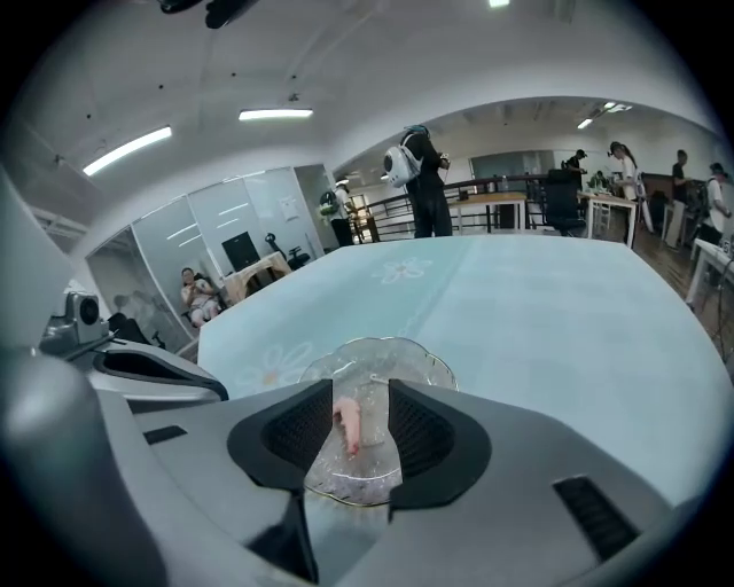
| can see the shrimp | Yes. |
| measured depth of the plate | 12.6 cm. |
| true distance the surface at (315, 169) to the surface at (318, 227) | 138.6 cm. |
